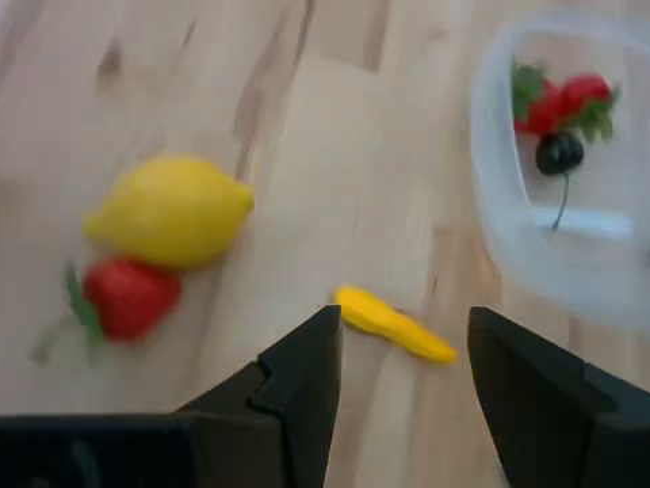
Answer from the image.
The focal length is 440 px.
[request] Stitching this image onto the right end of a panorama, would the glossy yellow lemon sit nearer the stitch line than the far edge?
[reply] yes
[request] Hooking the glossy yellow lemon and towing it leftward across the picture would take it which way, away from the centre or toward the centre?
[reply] away from the centre
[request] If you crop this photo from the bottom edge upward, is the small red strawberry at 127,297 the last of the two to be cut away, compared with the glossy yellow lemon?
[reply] no
